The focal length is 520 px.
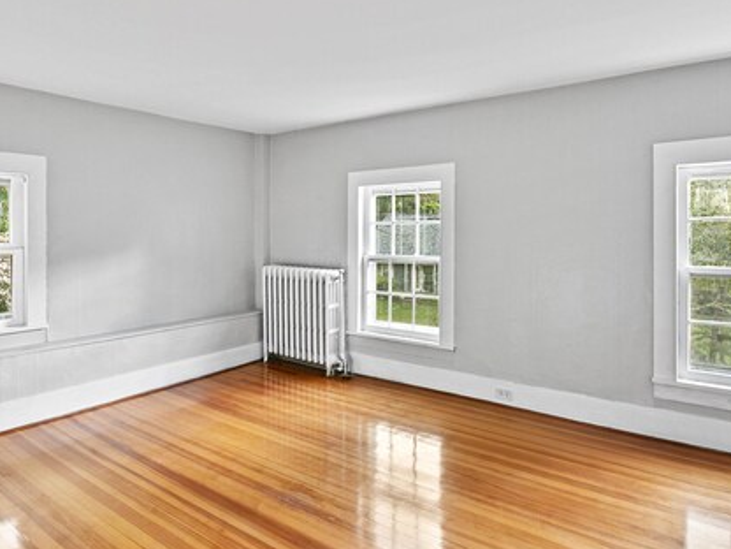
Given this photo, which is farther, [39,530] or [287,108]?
[287,108]

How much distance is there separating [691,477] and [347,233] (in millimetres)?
3283

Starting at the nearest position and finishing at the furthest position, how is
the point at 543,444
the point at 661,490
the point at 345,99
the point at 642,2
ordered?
the point at 642,2
the point at 661,490
the point at 543,444
the point at 345,99

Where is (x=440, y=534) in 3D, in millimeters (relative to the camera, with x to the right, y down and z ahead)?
(335, 1159, 2412)

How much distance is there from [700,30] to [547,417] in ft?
8.63

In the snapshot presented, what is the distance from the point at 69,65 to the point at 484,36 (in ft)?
8.40

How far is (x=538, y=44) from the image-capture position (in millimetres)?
2930

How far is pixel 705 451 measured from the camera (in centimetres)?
330

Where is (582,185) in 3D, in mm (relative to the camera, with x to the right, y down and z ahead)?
(1541, -636, 3715)

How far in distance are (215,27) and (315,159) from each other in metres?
2.66

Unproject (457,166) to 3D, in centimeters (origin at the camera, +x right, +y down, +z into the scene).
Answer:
(76, -90, 431)

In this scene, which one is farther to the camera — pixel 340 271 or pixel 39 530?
pixel 340 271

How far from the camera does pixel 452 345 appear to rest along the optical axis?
14.4 ft

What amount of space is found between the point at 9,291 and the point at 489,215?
3670mm

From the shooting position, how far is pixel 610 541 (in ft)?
7.74

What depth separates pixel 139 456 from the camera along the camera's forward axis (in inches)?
128

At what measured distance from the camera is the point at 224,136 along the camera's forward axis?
5297mm

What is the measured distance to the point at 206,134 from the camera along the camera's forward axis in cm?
512

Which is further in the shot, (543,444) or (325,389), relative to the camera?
(325,389)

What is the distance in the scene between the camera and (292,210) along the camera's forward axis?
551 cm

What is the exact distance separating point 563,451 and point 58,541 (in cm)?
275

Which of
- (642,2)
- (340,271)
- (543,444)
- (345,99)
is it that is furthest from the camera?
(340,271)

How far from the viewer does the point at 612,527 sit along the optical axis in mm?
2474
